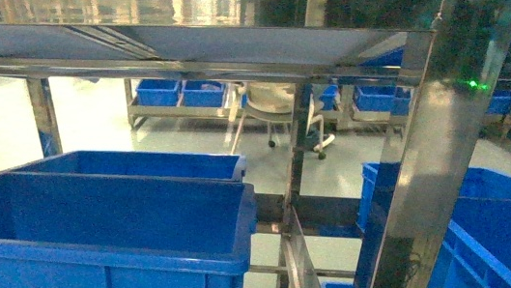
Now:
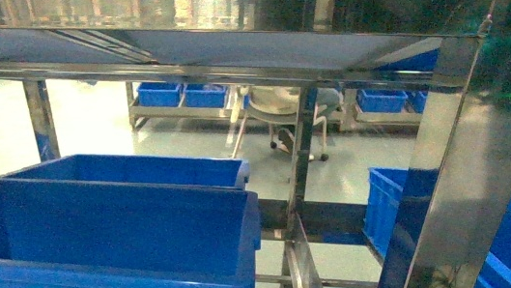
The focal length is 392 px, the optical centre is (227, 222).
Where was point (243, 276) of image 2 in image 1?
[240, 253]
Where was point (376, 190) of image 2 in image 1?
[368, 184]
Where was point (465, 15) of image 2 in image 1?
[420, 13]
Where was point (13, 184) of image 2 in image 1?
[19, 176]
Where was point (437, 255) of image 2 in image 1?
[407, 224]
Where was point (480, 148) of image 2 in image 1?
[439, 127]
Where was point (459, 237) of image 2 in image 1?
[425, 207]
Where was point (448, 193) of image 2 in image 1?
[414, 168]
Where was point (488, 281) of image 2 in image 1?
[467, 262]
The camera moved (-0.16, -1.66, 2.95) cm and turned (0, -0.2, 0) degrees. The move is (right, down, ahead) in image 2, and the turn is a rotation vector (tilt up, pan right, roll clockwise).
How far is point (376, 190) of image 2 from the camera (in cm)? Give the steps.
Match in image 1: (368, 184)
Lens distortion: small
With the camera's turn undone = (368, 184) rotated by (0, 0.2, 0) degrees = (370, 184)
Shift in x = 370 − 376 = -6 px, too small to triangulate
Depth ≈ 91.9 cm
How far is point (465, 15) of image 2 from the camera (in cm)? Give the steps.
Match in image 1: (420, 13)
Lens distortion: small
With the camera's turn undone = (420, 13) rotated by (0, 0.2, 0) degrees = (422, 13)
Shift in x = 422 − 465 = -43 px
Pixels from centre = 422 − 227 = 195 px
Depth = (focal length × move right − pixels from centre × move ahead) ÷ shift = (392 × (-0.16) − 195 × 2.95) ÷ (-43) = (-62.72 − 575.25) ÷ (-43) = -637.97 ÷ (-43) = 14.8 cm
